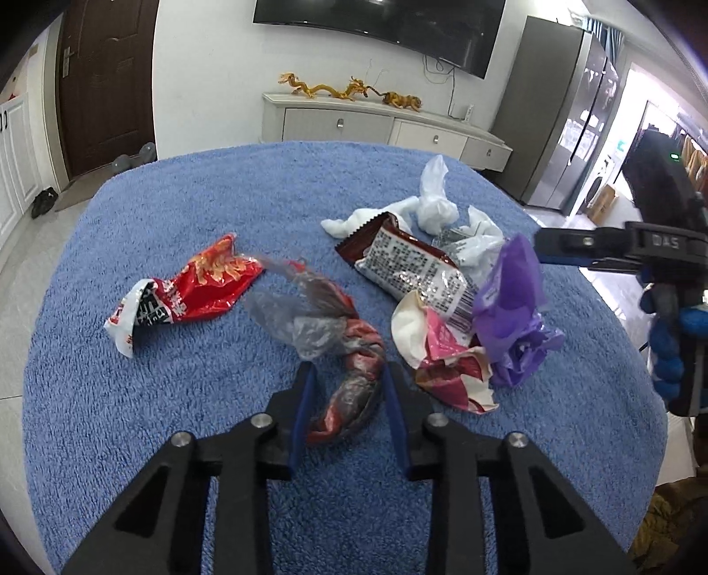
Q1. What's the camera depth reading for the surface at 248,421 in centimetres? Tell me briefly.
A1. Its depth is about 7.6 cm.

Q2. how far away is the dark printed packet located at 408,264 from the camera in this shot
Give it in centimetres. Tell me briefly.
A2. I'd estimate 15.7 cm.

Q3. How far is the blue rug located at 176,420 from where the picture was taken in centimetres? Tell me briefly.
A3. Around 10.2 cm.

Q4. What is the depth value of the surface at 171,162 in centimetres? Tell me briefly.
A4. I'd estimate 26.5 cm.

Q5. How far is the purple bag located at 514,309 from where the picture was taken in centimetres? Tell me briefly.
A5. Roughly 10.9 cm.

